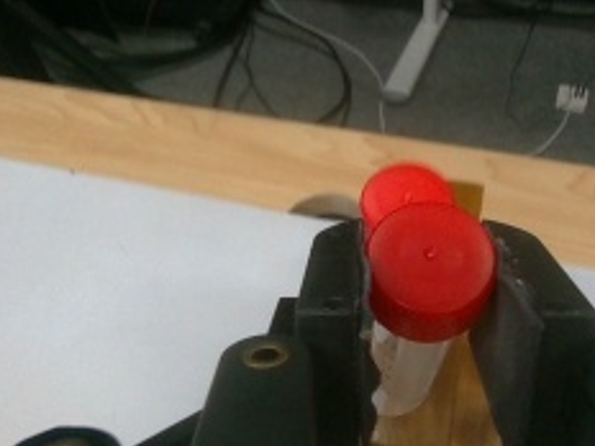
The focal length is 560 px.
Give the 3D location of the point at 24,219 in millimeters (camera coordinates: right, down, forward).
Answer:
(-148, -2, 324)

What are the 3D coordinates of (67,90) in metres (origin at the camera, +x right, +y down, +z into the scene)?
(-0.171, -0.099, 0.445)

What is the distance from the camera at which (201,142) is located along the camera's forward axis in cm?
38.4

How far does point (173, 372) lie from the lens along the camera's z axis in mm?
246

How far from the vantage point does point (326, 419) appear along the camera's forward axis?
7.7 centimetres

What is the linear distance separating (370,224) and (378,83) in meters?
1.428

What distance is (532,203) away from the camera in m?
0.309

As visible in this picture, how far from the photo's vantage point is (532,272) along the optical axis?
0.080m

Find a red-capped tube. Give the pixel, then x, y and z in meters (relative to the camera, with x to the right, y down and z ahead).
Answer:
[429,270], at (0.020, 0.007, 0.082)

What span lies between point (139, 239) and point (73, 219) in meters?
0.044

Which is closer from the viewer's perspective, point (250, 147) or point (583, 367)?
point (583, 367)

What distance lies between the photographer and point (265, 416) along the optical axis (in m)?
0.060

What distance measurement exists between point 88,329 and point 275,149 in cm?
16.3

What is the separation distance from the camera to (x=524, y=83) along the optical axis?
4.567ft

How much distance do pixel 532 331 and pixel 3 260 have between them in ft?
0.973

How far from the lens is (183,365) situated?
248 millimetres

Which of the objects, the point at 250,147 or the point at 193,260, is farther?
the point at 250,147

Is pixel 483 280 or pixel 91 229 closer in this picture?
pixel 483 280
